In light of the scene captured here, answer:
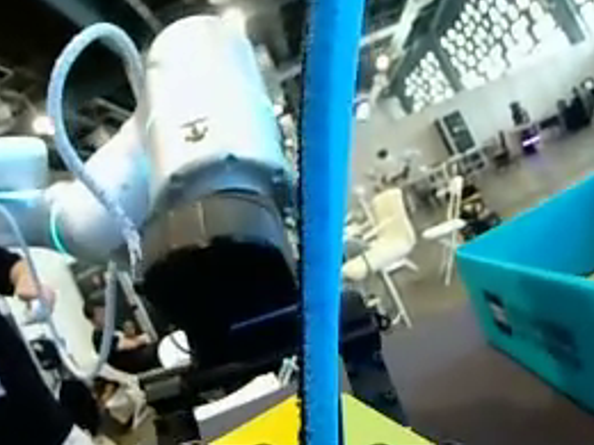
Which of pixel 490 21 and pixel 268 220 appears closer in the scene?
pixel 268 220

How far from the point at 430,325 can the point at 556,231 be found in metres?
0.287

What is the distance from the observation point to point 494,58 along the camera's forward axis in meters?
6.787

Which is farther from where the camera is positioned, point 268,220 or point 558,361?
point 558,361

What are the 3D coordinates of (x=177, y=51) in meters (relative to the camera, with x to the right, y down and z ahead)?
(-0.095, -0.133, 0.351)

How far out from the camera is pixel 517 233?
2.030ft

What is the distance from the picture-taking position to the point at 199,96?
31.4 cm

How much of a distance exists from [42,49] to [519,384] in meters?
6.979

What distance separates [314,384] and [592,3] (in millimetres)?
7481

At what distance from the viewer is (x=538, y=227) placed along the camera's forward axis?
0.619 metres

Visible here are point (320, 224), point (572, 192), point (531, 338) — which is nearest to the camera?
point (320, 224)

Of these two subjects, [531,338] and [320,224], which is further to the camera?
[531,338]

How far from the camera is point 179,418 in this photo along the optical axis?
9.32 inches

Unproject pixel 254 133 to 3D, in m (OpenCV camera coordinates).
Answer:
(-0.027, -0.057, 0.304)

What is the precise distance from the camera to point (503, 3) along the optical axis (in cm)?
649.0

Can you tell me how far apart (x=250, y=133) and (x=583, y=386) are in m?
0.350

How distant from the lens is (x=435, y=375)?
0.608m

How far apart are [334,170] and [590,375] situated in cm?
38.1

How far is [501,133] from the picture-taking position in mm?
6510

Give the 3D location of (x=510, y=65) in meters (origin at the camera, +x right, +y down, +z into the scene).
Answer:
(3.267, -2.443, 6.626)

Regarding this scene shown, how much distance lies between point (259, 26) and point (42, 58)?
10.906 ft

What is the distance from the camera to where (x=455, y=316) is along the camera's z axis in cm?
78.4

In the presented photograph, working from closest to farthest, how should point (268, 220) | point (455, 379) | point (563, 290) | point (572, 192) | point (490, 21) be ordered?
point (268, 220)
point (563, 290)
point (455, 379)
point (572, 192)
point (490, 21)
